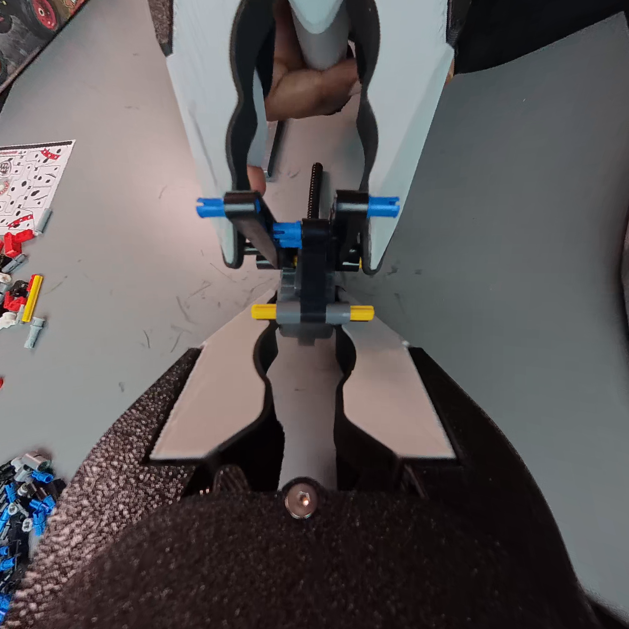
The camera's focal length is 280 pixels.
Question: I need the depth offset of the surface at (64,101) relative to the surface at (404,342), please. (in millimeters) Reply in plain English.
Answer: Roughly 207 mm farther from the camera.

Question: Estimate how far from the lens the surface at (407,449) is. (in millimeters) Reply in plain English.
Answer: About 64 mm from the camera.

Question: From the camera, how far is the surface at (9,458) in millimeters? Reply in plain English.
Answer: I'd say 192 mm.

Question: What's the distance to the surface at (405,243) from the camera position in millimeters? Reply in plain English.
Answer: The depth is 173 mm.

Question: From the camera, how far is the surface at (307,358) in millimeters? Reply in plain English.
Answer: 166 mm.

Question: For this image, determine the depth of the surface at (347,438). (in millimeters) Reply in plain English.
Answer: I'd say 73 mm.

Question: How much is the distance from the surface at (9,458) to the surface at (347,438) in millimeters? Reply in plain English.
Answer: Best guess: 261 mm.

